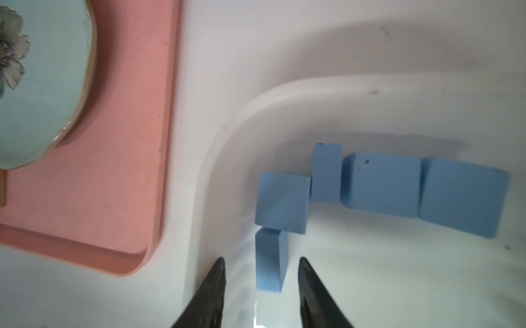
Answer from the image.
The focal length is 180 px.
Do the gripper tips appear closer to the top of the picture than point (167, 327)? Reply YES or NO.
YES.

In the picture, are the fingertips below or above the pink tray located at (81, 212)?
Below.

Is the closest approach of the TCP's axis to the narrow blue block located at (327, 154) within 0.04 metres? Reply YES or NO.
NO.

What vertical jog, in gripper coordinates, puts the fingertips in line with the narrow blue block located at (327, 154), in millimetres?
46 millimetres up.

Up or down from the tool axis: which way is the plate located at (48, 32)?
Up.

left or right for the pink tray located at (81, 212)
Left.

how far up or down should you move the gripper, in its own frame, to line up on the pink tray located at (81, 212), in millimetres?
37 millimetres down.

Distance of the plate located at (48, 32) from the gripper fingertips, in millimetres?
310 millimetres.

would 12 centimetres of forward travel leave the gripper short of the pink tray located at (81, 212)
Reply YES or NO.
NO.

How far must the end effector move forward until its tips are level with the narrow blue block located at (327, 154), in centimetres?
3.0 centimetres.

